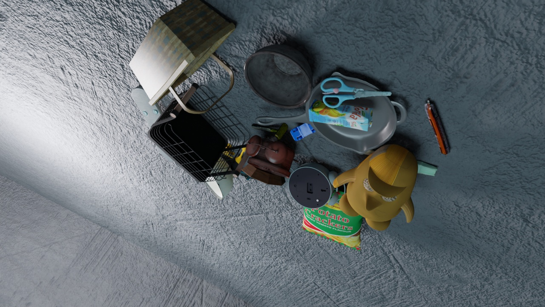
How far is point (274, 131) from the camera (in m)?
0.992
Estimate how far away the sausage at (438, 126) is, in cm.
77.5
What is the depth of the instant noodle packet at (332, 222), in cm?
115.4
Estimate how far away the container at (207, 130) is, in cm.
102.5
